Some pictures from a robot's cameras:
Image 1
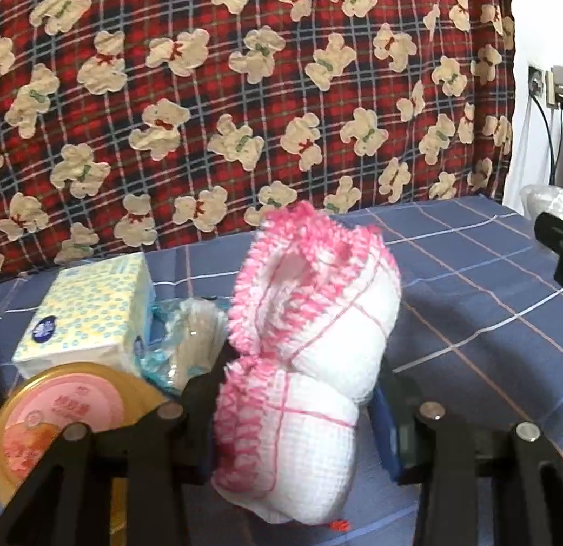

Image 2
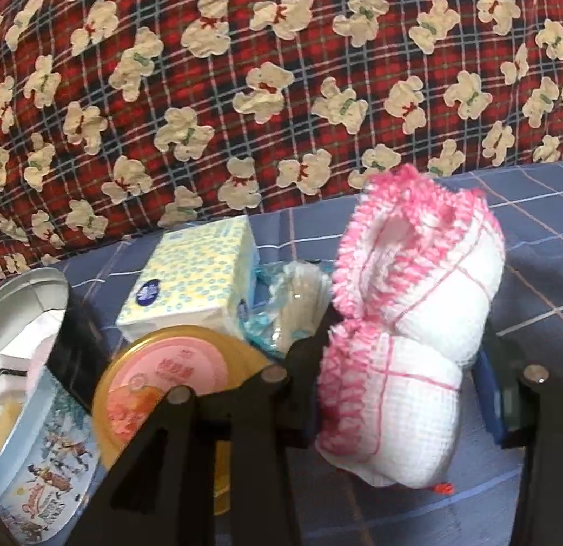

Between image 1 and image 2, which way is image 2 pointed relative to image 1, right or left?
left
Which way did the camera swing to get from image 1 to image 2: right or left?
left
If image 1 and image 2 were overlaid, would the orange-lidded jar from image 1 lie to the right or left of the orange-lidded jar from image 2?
left
